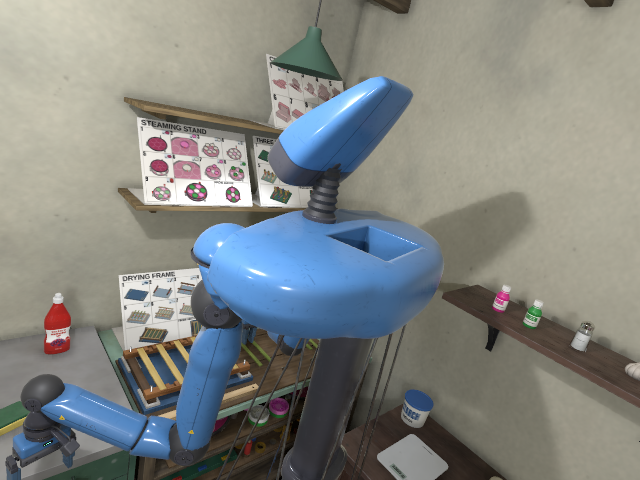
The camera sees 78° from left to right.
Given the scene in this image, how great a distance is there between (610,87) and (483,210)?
0.511 m

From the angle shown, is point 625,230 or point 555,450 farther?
point 555,450

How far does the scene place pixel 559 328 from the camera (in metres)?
1.234

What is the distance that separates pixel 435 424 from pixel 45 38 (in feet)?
6.253

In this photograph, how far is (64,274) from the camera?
1.438 m

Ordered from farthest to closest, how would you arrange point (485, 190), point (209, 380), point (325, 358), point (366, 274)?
point (485, 190) → point (325, 358) → point (209, 380) → point (366, 274)

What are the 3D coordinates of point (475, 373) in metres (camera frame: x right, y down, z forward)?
(0.588, 0.504, 1.491)

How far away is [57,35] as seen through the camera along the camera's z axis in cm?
117.8

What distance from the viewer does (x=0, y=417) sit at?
106.5 centimetres

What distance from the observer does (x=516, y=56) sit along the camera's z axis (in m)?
1.338

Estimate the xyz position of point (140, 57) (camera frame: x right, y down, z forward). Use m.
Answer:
(-0.608, -0.618, 1.336)

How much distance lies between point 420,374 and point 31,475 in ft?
4.388

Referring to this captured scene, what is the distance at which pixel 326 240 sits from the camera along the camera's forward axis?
2.443 ft

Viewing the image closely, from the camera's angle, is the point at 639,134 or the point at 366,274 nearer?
the point at 366,274

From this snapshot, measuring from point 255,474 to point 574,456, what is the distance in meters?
1.223

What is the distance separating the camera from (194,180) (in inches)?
57.02

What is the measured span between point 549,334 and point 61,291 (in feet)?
5.445

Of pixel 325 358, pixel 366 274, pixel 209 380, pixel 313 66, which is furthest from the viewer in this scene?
pixel 313 66

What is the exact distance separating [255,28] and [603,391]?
5.693 ft

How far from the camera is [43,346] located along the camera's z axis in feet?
4.597

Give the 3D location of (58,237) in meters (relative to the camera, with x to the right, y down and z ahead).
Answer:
(-0.915, -0.009, 1.380)

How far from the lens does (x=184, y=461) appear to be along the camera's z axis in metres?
0.857

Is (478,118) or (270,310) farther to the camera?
(478,118)
